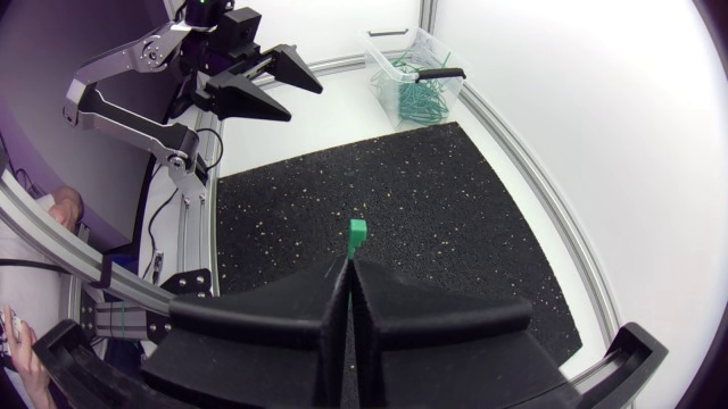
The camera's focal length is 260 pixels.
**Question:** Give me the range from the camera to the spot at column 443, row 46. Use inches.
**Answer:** 20.7 inches.

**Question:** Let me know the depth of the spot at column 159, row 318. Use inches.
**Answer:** 12.3 inches.

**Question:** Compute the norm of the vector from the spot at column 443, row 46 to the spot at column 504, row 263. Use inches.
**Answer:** 19.7 inches.

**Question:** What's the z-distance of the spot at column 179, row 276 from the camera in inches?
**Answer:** 14.2 inches.

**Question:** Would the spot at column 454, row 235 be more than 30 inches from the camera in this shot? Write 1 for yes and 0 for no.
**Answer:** 0

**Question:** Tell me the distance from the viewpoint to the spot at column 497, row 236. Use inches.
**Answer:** 16.5 inches.

